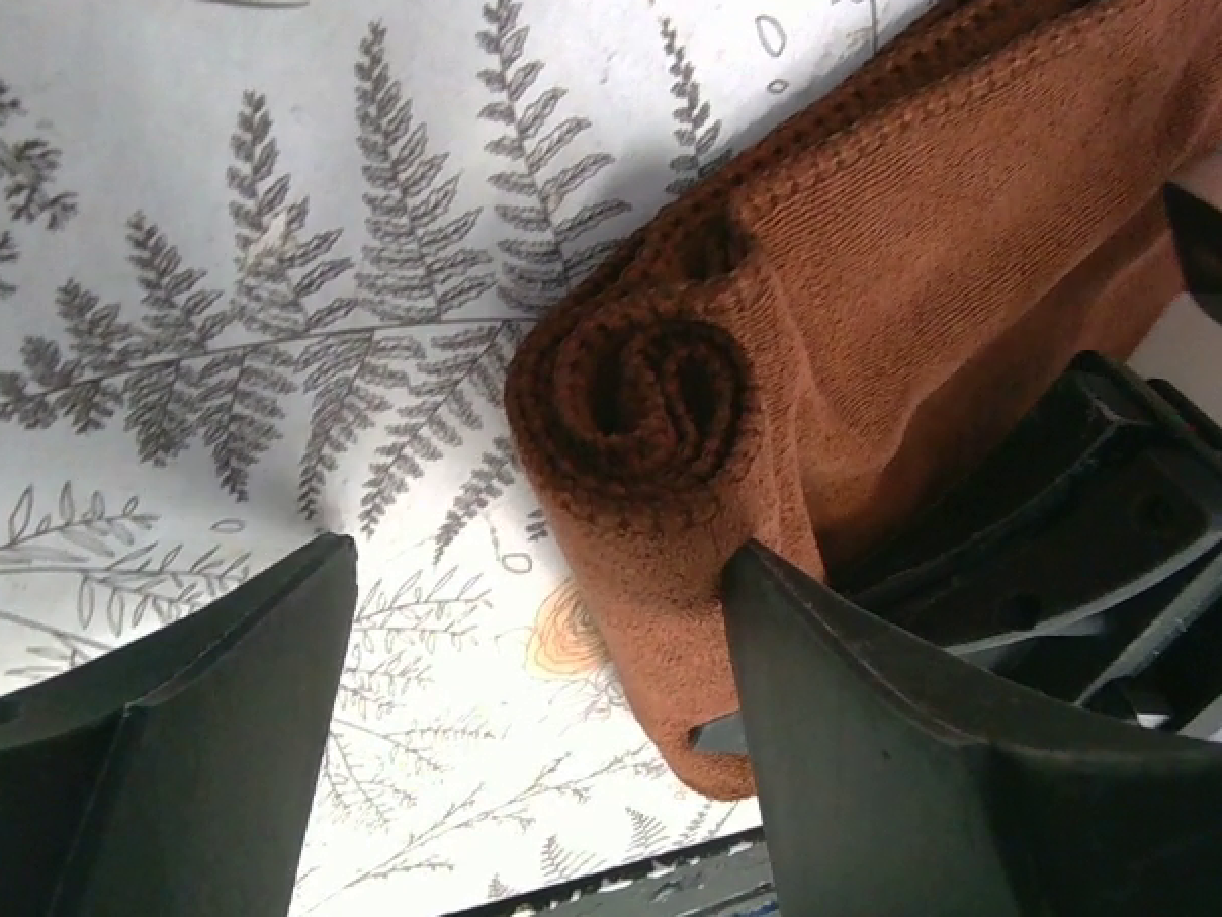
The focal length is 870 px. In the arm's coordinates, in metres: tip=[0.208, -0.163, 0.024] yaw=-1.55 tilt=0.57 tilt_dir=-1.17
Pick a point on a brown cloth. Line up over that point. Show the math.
Brown cloth: pixel (818, 335)
Going straight down, the gripper lands at: (478, 481)
Error right in the image ≈ 0.070 m
Error up in the image ≈ 0.017 m
Image right, in the arm's axes = (cos(yaw), sin(yaw)) = (cos(-1.55), sin(-1.55)) = (0.021, -1.000)
Image up, in the arm's axes = (-sin(yaw), cos(yaw)) = (1.000, 0.021)
Move = error right * image right + error up * image up = 0.070 * (0.021, -1.000) + 0.017 * (1.000, 0.021) = (0.018, -0.070) m
Target = tip + move = (0.208, -0.163) + (0.018, -0.070) = (0.226, -0.233) m
Length of the move = sqrt(0.018^2 + (-0.070)^2) = 0.072 m
Lined up before moving (within 0.02 m)? 0.072 >= 0.02, so no
